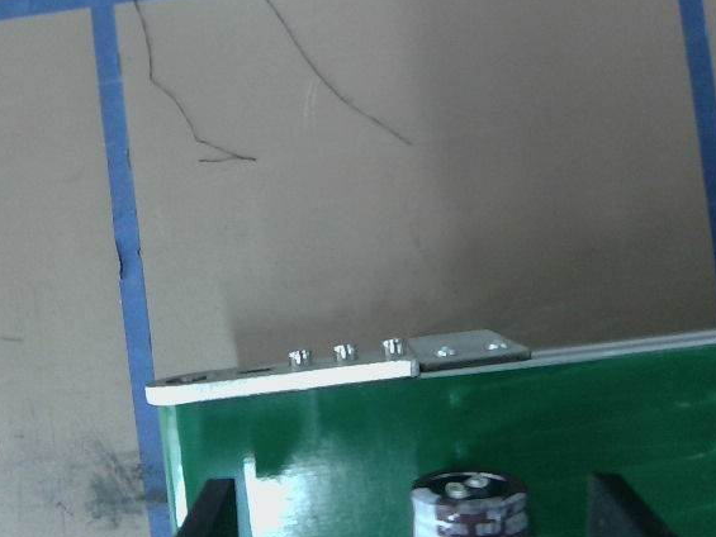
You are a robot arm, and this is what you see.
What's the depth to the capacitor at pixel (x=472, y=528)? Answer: 160 millimeters.
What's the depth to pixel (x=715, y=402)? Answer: 171 millimeters.
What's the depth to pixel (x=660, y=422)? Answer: 171 millimeters.
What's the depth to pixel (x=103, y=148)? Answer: 247 millimeters.
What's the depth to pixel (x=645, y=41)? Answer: 241 millimeters.
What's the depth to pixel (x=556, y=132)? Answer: 241 millimeters.
